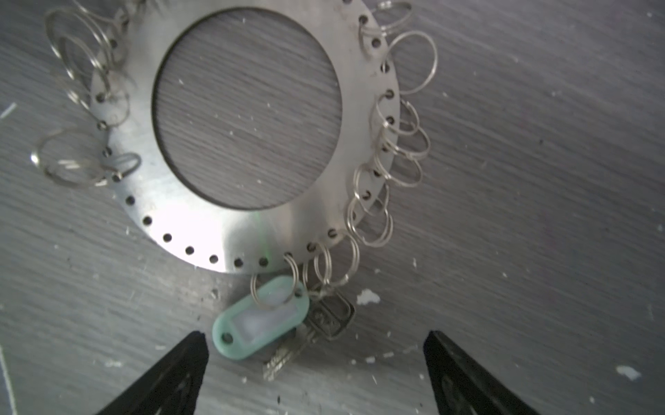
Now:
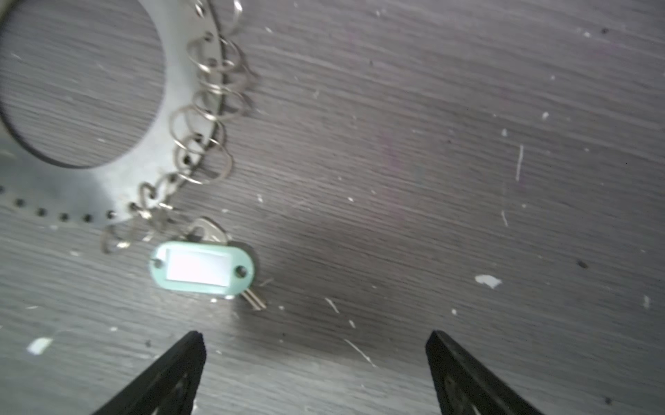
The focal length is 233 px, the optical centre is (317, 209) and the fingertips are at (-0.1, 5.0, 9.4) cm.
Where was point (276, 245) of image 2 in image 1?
[425, 312]
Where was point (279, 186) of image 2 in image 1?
[436, 253]
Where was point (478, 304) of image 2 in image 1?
[616, 395]
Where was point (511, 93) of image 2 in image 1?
out of view
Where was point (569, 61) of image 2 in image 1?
out of view
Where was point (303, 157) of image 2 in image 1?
[463, 227]
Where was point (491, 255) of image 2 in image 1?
[634, 347]
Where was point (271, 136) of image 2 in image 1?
[434, 201]
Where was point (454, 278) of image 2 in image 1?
[595, 366]
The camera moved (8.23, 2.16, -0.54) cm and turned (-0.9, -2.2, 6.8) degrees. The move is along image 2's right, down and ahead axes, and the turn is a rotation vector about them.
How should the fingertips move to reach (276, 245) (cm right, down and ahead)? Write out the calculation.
Match in image 1: (425, 312)
Lens distortion: small
Corrected for the turn = (425, 312) rotated by (0.9, 2.2, -6.8) degrees = (447, 295)
Disparity in x = 447 - 276 = 171 px
Pixels from centre = 447 - 317 = 130 px
Depth = (focal length * move right - pixels from centre * move ahead) / disparity = (233 * 8.23 - 130 * (-0.54)) / 171 = (1917.59 - (-70.2)) / 171 = 1987.79 / 171 = 11.6 cm
Right of the camera = (x - centre x) * depth / focal length = (276 - 317) * 11.6 / 233 = -2.0 cm
Down from the camera = (y - centre y) * depth / focal length = (245 - 209) * 11.6 / 233 = 1.8 cm
From the fingertips = (right, down, depth) - fingertips = (-2.0, 1.8, 11.6) - (-0.1, 5.0, 9.4) = (-1.9, -3.2, 2.2) cm
Is that point where the fingertips would close? no
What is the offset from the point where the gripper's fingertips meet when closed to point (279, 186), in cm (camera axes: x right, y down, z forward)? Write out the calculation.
Match in image 1: (436, 253)
Lens distortion: small
Corrected for the turn = (436, 253) rotated by (0.9, 2.2, -6.8) degrees = (451, 235)
Disparity in x = 451 - 279 = 172 px
Pixels from centre = 451 - 317 = 134 px
Depth = (focal length * move right - pixels from centre * move ahead) / disparity = (233 * 8.23 - 134 * (-0.54)) / 172 = (1917.59 - (-72.36)) / 172 = 1989.95 / 172 = 11.6 cm
Right of the camera = (x - centre x) * depth / focal length = (279 - 317) * 11.6 / 233 = -1.9 cm
Down from the camera = (y - centre y) * depth / focal length = (186 - 209) * 11.6 / 233 = -1.1 cm
From the fingertips = (right, down, depth) - fingertips = (-1.9, -1.1, 11.6) - (-0.1, 5.0, 9.4) = (-1.8, -6.1, 2.2) cm
Is that point where the fingertips would close? no
